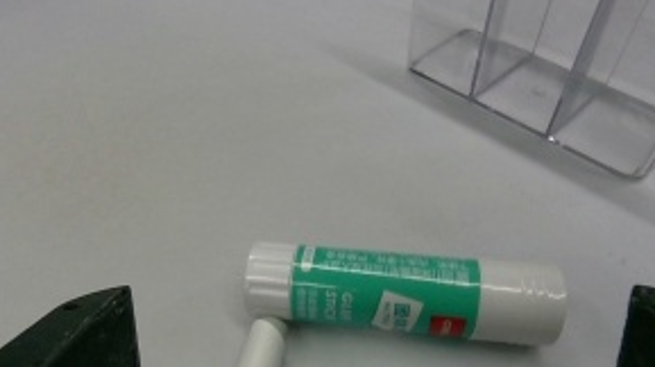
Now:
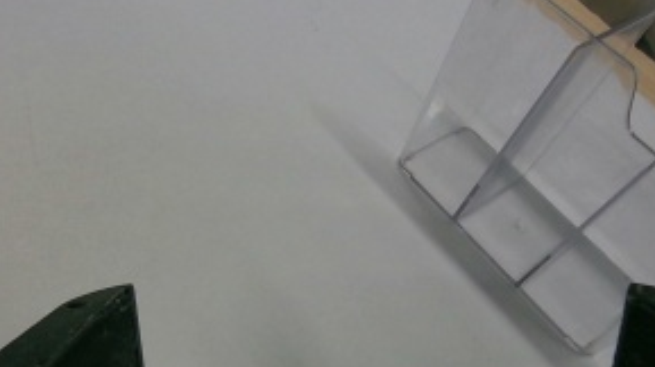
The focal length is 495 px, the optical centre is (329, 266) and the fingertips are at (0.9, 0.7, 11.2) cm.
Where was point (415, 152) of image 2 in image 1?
[422, 57]
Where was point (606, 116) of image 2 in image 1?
out of view
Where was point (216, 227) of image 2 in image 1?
[250, 144]
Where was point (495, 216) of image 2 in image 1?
[512, 89]
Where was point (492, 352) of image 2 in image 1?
[533, 193]
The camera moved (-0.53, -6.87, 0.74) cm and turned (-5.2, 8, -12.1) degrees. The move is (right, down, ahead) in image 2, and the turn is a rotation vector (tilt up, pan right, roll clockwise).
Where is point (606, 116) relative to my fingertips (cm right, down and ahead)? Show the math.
In image 1: out of view, so can't triangulate
Depth by eye: about 15.9 cm
Right of the camera = (x - centre x) * depth / focal length = (606 - 329) * 15.9 / 495 = 8.9 cm
Down from the camera = (y - centre y) * depth / focal length = (116 - 266) * 15.9 / 495 = -4.8 cm
Offset = (right, down, depth) - fingertips = (8.9, -4.8, 15.9) - (0.9, 0.7, 11.2) = (8.0, -5.5, 4.7) cm
If I closed now, would that point be between the fingertips? no
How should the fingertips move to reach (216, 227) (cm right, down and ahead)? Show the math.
In image 1: (250, 144)
Lens distortion: small
Corrected for the turn = (250, 144) rotated by (5.2, -8, 12.1) degrees = (208, 69)
Parallax in y = 69 - 227 = -158 px
Pixels from centre = 69 - 266 = -197 px
Depth = (focal length * move down - pixels from centre * move ahead) / parallax = (495 * (-6.87) - (-197) * 0.74) / (-158) = (-3400.65 - (-145.78)) / (-158) = -3254.87 / (-158) = 20.6 cm
Right of the camera = (x - centre x) * depth / focal length = (216 - 329) * 20.6 / 495 = -4.7 cm
Down from the camera = (y - centre y) * depth / focal length = (227 - 266) * 20.6 / 495 = -1.6 cm
Offset = (right, down, depth) - fingertips = (-4.7, -1.6, 20.6) - (0.9, 0.7, 11.2) = (-5.6, -2.3, 9.4) cm
If I closed now, would that point be between the fingertips? no
